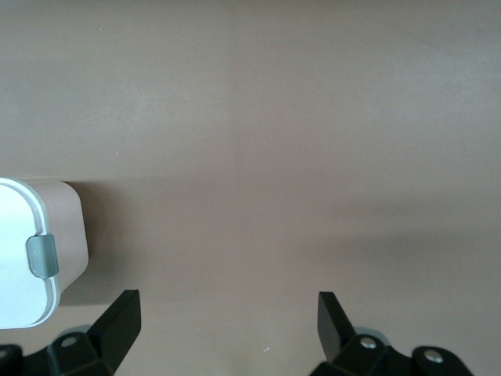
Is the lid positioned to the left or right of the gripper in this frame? left
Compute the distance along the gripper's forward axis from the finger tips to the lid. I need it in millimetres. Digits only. 272
